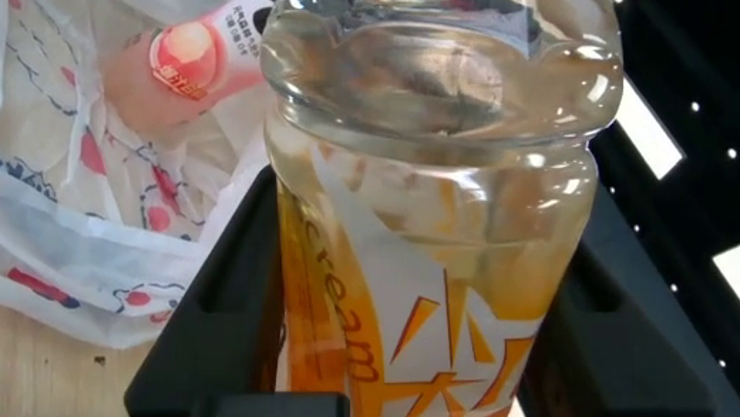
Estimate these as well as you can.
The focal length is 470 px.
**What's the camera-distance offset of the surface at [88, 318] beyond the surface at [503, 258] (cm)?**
11.3cm

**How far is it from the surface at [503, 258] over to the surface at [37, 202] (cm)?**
20.0cm

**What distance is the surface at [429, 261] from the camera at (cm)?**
7.7cm

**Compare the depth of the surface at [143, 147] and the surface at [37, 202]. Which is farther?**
the surface at [143, 147]

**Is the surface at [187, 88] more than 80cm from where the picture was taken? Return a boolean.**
false

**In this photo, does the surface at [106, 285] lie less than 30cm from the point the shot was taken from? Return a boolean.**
true

